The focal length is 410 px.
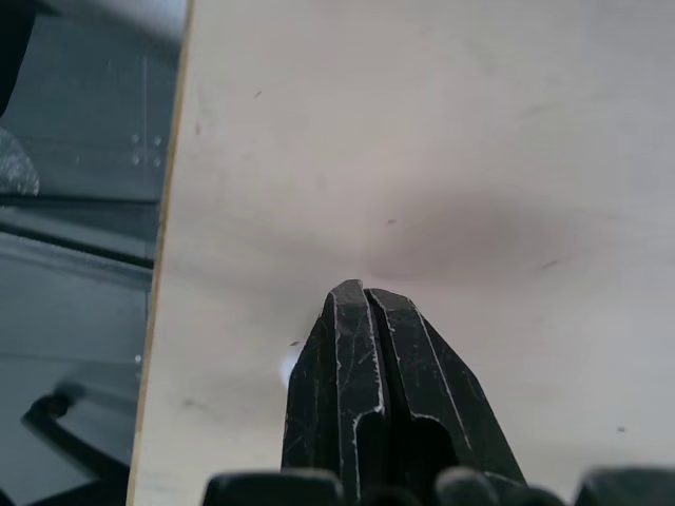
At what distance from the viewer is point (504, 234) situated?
4.23 inches

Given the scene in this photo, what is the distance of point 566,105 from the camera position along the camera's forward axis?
0.101 metres

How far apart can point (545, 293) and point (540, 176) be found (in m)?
0.031

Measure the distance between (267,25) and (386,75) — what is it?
30mm

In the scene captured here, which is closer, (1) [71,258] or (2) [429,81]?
(2) [429,81]

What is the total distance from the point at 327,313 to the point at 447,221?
4.6 centimetres

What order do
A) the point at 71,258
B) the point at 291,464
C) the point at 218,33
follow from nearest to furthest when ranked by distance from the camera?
the point at 291,464 < the point at 218,33 < the point at 71,258

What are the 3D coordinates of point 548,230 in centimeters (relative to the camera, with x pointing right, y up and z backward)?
(5.5, 0.6, -10.7)

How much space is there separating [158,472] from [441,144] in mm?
128

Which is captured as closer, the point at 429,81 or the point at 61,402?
the point at 429,81

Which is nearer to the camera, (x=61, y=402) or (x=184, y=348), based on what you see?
(x=184, y=348)

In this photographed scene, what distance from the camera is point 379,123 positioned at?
10.2 centimetres

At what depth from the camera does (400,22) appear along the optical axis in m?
0.096

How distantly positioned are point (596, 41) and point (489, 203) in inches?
1.76

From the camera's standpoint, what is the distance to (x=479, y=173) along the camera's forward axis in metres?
0.104

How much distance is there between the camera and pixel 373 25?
96mm

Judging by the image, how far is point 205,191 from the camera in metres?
0.106

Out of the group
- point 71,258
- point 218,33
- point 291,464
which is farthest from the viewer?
point 71,258

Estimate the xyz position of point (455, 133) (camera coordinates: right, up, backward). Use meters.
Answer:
(0.029, 0.030, -0.102)

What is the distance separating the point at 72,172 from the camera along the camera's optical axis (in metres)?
0.822

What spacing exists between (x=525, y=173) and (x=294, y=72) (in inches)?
2.47

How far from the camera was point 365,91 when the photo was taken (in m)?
0.100

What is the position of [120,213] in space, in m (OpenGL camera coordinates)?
(-0.441, 0.082, -0.827)
